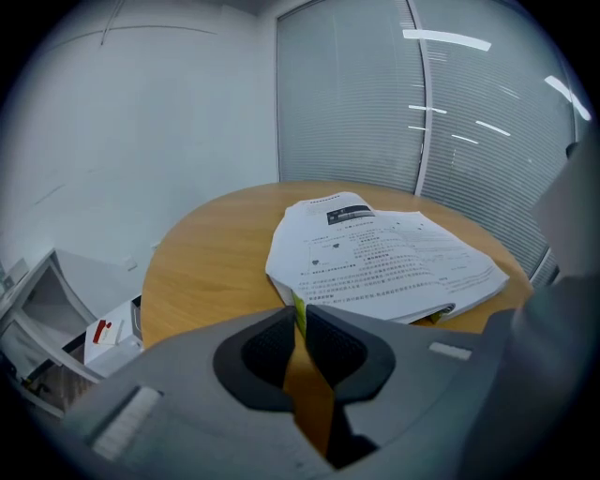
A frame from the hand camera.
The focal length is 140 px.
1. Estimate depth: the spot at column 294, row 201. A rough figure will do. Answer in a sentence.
That's 409 mm.
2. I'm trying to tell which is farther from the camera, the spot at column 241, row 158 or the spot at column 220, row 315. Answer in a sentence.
That's the spot at column 241, row 158.
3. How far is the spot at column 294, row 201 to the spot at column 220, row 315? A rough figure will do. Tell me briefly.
355 mm or so.
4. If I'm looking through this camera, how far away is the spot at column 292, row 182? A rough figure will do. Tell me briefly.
About 763 mm.
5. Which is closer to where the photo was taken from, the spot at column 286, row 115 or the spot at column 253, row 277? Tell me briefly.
Closer: the spot at column 253, row 277
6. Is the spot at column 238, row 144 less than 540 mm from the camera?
no
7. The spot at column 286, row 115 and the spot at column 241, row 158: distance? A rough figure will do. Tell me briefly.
About 531 mm apart.
